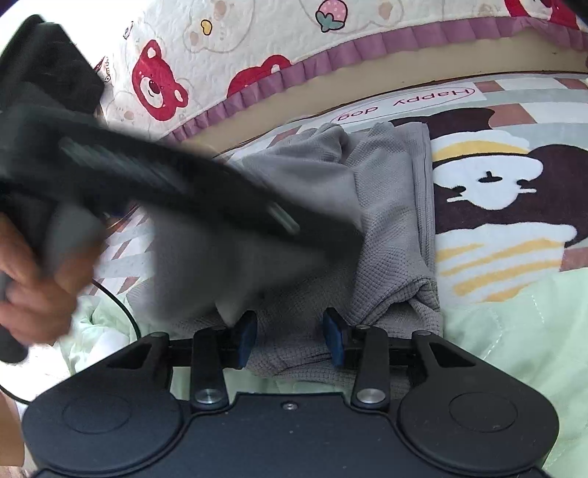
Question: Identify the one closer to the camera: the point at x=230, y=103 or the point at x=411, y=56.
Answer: The point at x=411, y=56.

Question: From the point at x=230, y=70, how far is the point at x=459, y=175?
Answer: 0.554 m.

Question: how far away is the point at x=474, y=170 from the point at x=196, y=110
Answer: 0.684 m.

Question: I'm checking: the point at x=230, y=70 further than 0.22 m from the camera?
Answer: Yes.

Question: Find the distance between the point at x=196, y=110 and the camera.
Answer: 0.639 m.

